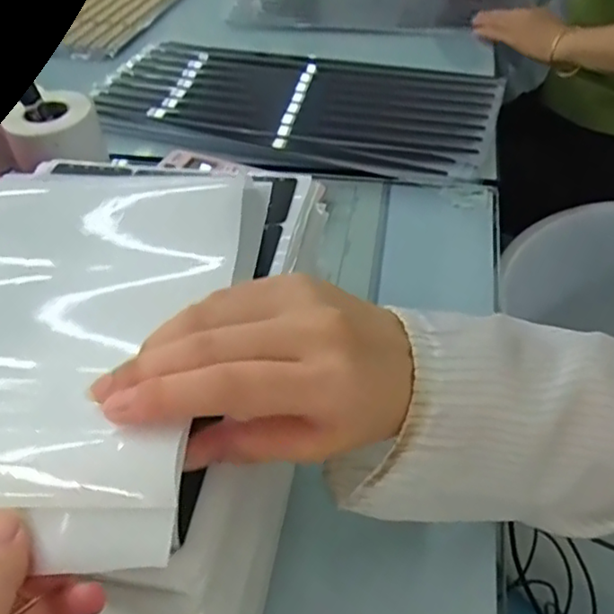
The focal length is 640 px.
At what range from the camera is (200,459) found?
25.0cm

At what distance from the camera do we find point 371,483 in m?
0.301

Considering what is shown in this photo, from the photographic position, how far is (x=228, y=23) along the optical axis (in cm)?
101.2

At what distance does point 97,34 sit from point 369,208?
567mm

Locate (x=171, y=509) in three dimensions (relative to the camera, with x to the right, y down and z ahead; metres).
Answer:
(-0.047, 0.070, 0.222)

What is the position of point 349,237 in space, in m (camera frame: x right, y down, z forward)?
(0.039, -0.064, 0.589)

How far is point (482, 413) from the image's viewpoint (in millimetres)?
278

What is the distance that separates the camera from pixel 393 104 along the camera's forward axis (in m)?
0.726

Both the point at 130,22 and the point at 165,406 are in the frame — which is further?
the point at 130,22

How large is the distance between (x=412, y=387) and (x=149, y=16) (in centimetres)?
89.5

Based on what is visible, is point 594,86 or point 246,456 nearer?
point 246,456

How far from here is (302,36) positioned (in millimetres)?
979

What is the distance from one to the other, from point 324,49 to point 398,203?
444mm

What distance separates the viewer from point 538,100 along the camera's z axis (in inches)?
42.33

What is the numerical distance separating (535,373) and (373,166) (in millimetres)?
402

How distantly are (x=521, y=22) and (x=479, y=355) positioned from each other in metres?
0.732

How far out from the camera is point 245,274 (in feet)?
1.163

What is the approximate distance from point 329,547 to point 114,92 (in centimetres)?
61.4

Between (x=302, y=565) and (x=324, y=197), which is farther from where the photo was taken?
(x=324, y=197)

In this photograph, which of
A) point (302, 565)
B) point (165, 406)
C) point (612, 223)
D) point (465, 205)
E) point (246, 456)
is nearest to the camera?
point (165, 406)

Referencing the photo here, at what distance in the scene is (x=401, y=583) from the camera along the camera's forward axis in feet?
1.212

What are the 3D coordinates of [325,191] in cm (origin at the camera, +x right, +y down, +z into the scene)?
(1.9, -11.7, 65.2)

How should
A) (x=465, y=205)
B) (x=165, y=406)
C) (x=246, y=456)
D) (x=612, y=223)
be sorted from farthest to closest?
1. (x=612, y=223)
2. (x=465, y=205)
3. (x=246, y=456)
4. (x=165, y=406)
